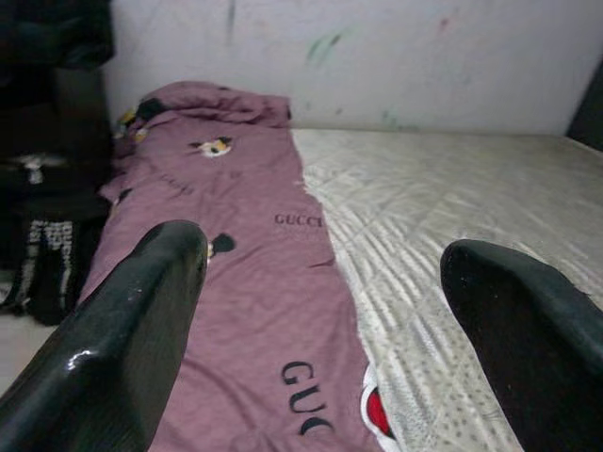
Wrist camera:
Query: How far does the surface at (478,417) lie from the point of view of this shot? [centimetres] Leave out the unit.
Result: 49.8
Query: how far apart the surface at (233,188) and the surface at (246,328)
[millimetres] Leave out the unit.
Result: 419
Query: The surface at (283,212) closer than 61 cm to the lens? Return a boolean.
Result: False
